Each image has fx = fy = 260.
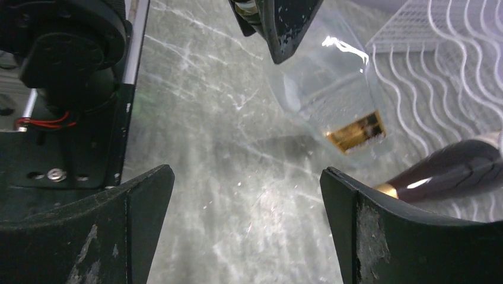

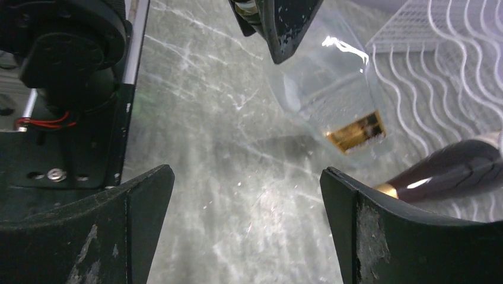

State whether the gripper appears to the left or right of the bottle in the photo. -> left
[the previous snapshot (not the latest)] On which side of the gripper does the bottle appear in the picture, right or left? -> right
